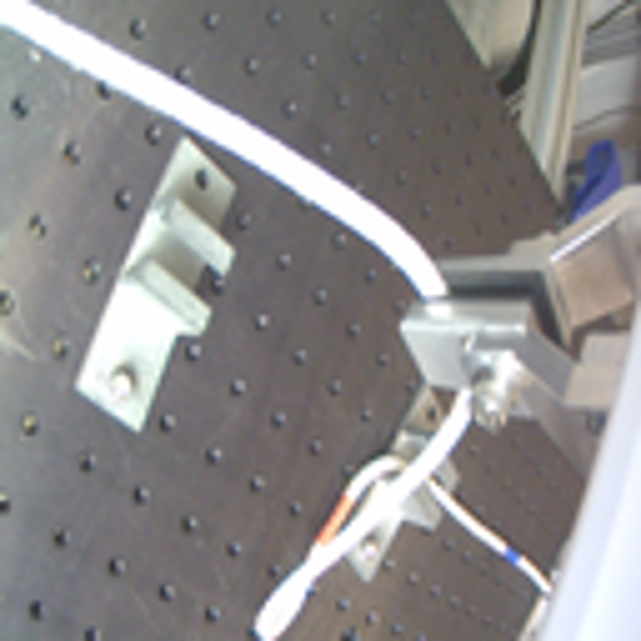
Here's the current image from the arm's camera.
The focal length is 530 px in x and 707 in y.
**Need depth of pixel (338, 172) from the camera. A rough figure will do.**
Approximately 263mm

**How far would I have to move to get from pixel (112, 122) to pixel (338, 172) in a straight line? A rough figure will do.**
Approximately 116mm

**Which of pixel (112, 122) and pixel (317, 112) is at the greater distance from the camera?**
Pixel (317, 112)

